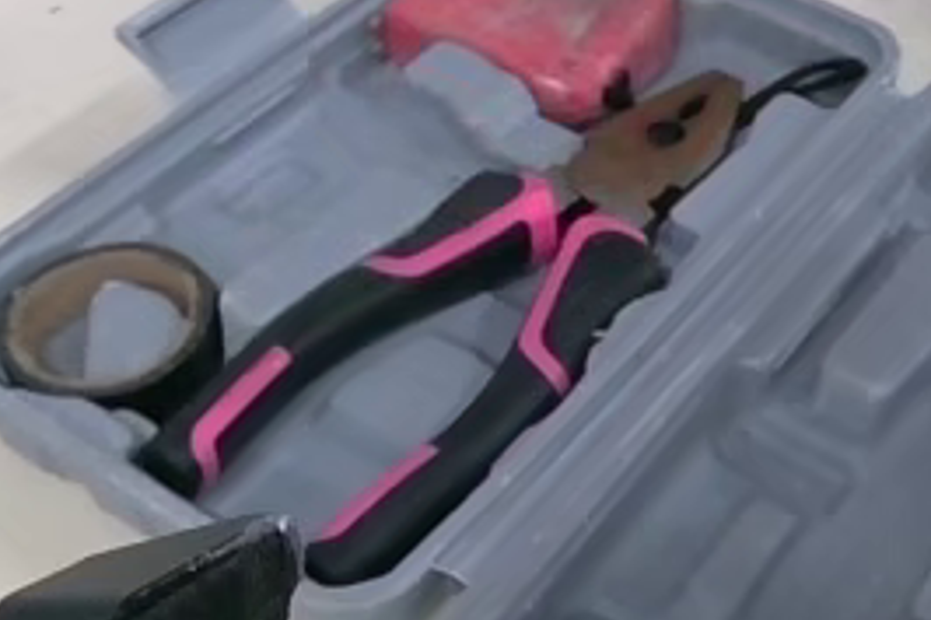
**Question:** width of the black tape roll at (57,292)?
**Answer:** approx. 0.044 m

